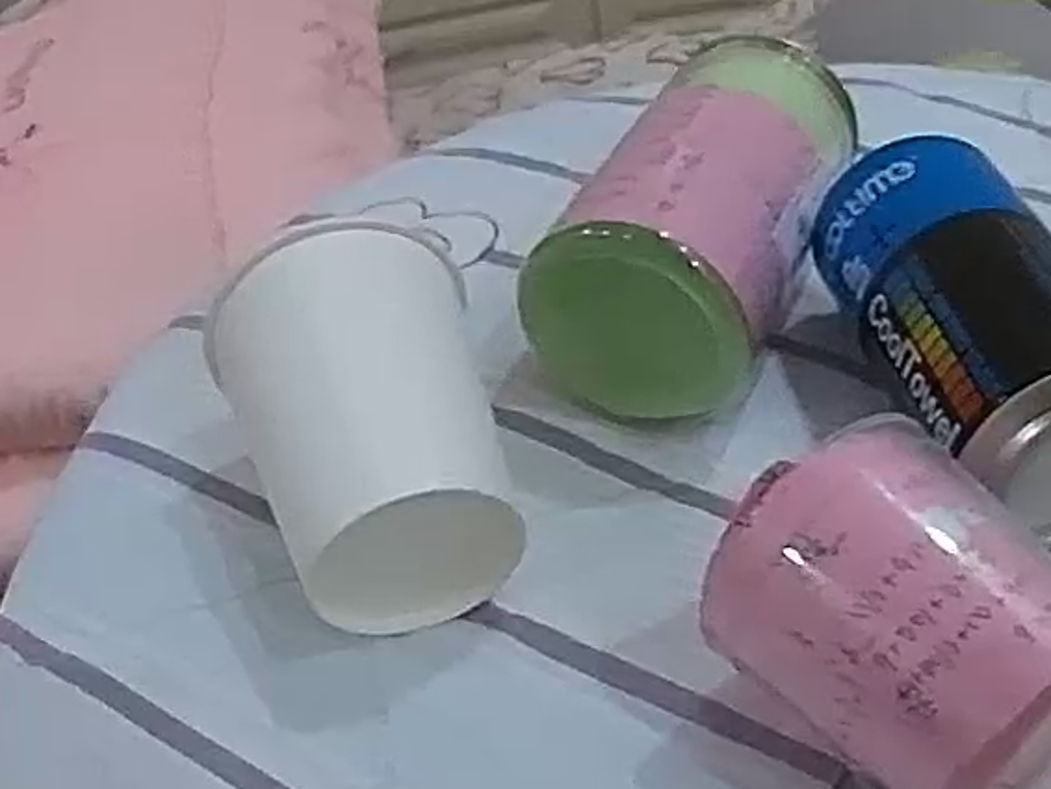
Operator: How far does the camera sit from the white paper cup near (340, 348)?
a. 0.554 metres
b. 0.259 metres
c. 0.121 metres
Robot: b
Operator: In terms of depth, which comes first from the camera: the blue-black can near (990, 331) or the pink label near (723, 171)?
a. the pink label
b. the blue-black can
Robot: b
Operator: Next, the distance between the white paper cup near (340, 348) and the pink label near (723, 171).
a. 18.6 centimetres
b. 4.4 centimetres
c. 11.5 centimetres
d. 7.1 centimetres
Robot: c
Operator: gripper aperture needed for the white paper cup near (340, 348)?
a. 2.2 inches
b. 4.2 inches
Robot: a
